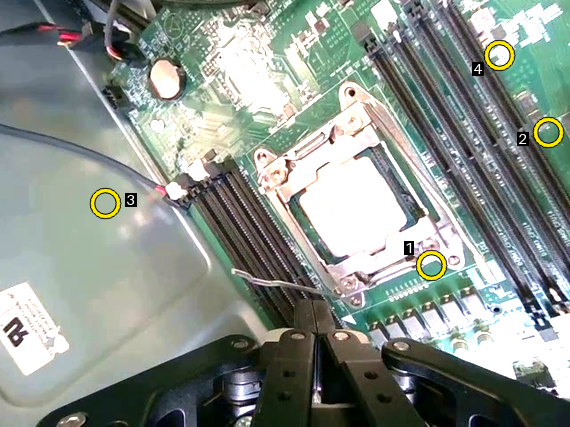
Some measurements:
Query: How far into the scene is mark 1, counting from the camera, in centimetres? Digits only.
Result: 17.6
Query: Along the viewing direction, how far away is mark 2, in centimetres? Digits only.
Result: 14.3
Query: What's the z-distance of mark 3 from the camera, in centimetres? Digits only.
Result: 17.9
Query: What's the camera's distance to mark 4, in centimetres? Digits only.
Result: 14.1
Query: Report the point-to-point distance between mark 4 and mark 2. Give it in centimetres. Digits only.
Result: 3.7
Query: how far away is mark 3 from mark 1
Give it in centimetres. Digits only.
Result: 16.9
